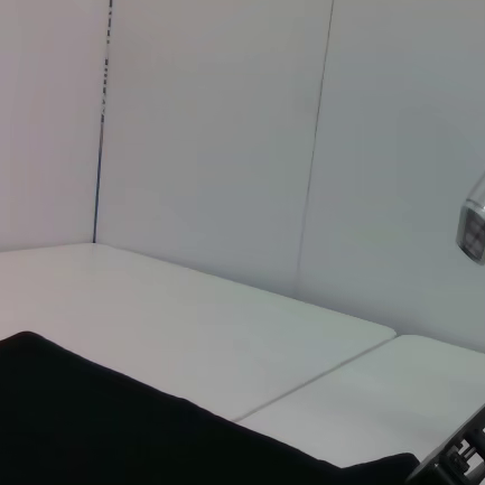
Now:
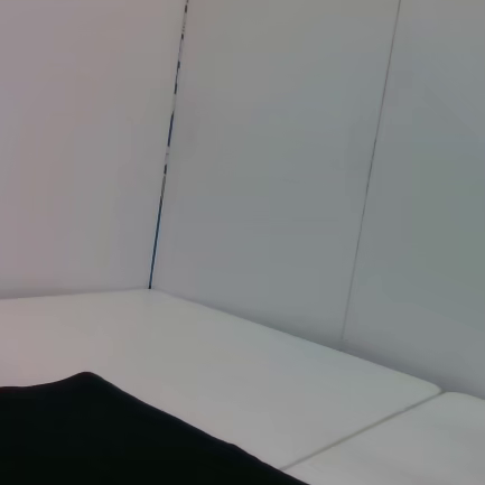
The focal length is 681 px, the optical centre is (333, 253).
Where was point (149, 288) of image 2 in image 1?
[93, 242]
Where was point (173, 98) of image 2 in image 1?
[105, 39]
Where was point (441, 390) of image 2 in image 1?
[397, 333]
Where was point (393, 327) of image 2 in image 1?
[347, 272]
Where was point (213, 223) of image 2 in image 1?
[156, 172]
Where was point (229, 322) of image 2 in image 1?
[178, 274]
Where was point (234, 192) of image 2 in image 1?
[177, 138]
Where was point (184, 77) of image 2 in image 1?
[116, 17]
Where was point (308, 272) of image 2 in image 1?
[258, 220]
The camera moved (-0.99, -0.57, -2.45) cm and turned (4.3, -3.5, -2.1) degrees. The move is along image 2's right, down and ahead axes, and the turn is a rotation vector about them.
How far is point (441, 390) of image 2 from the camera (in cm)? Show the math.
In image 1: (397, 333)
Lens distortion: small
Corrected for the turn = (397, 333) rotated by (-4.3, 3.5, 2.1) degrees = (436, 389)
Disparity in x = 436 - 441 = -5 px, too small to triangulate
Depth: about 94.2 cm
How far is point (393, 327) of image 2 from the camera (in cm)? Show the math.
In image 1: (347, 272)
Lens distortion: small
Corrected for the turn = (347, 272) rotated by (-4.3, 3.5, 2.1) degrees = (387, 325)
Disparity in x = 387 - 393 = -6 px, too small to triangulate
Depth: about 98.4 cm
